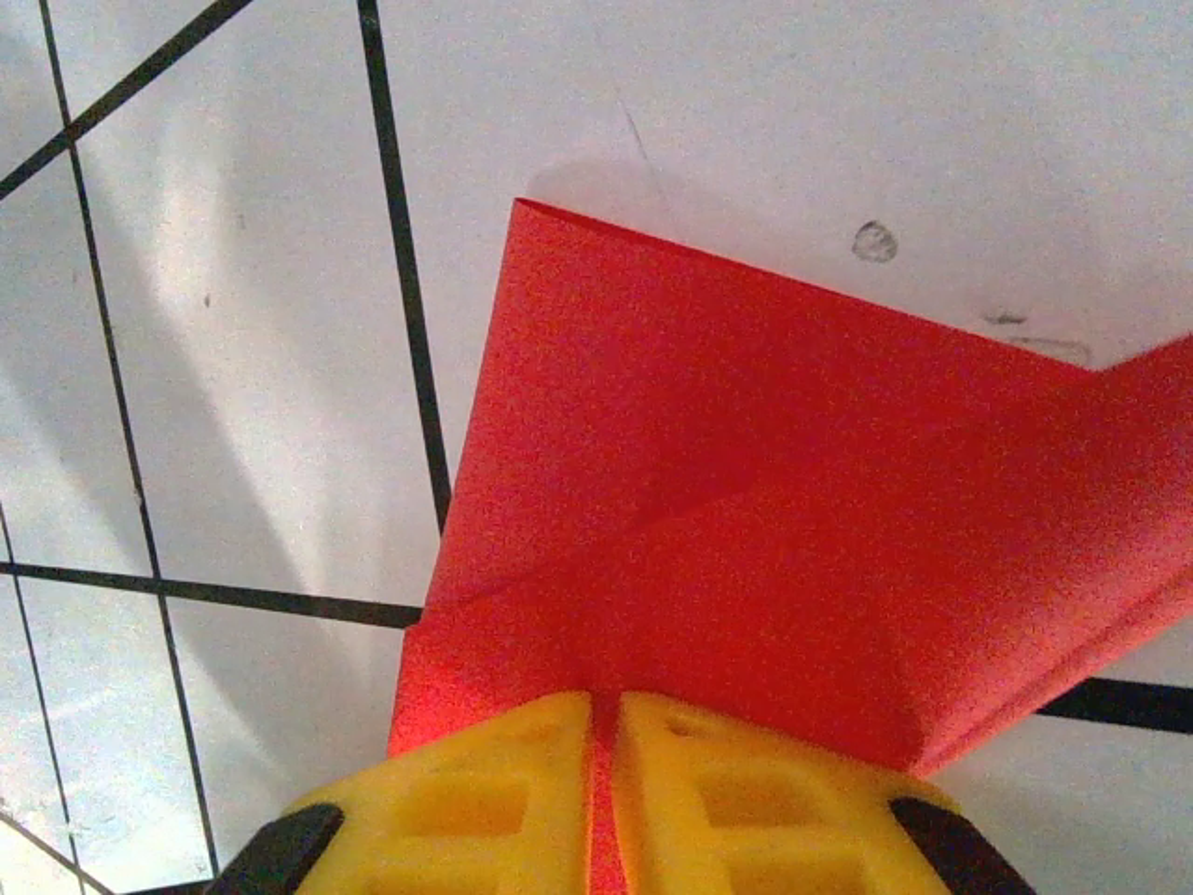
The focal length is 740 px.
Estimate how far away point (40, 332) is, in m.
0.18
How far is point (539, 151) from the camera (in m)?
0.09
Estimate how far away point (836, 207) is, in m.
0.07
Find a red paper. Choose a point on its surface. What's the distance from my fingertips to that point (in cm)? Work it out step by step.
Where the fingertips would meet: pixel (612, 727), depth ≈ 9.3 cm
Red paper: pixel (854, 526), depth ≈ 7.0 cm
Forward = object depth - fingertip depth = 7.0 - 9.3 = -2.3 cm
Right of the fingertips ≈ 2.2 cm
Down from the fingertips ≈ -2.8 cm
Straight-line distance = √(forward² + right² + down²) = √((-2.3)² + 2.2² + (-2.8)²) = 4.2 cm
